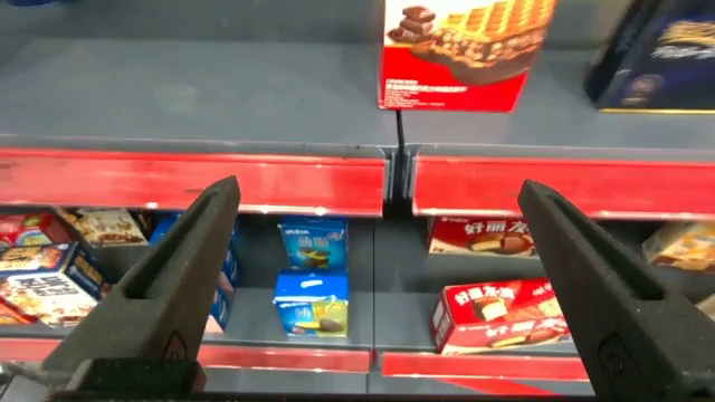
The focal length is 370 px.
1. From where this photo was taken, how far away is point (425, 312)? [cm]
54.9
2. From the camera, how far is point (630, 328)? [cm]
7.3
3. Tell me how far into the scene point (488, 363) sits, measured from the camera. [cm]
51.8
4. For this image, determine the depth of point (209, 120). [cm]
24.1
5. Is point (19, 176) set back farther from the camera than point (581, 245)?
Yes.
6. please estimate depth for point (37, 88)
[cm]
26.2
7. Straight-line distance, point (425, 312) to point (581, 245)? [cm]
48.7
